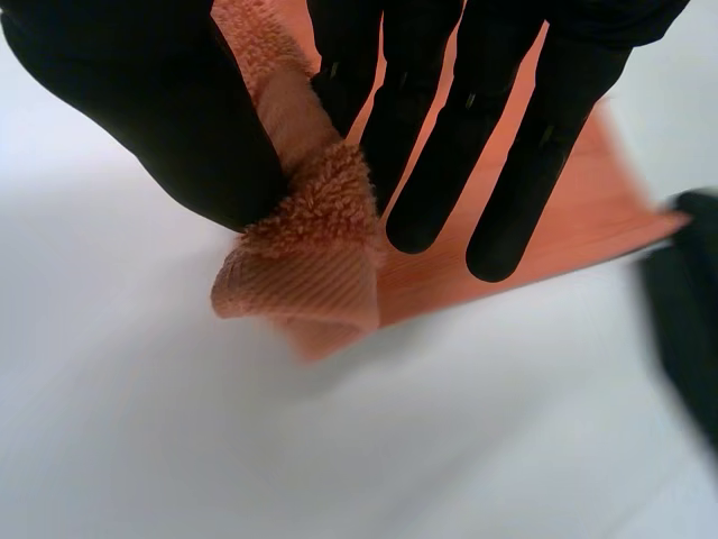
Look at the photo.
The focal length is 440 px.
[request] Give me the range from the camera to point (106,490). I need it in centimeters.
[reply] about 19.1 centimeters
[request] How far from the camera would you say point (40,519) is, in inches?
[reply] about 7.3 inches
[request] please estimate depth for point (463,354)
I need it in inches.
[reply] about 9.2 inches
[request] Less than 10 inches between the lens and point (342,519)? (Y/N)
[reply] Y
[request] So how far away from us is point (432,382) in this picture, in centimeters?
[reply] about 22.7 centimeters
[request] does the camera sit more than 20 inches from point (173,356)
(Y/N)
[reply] N
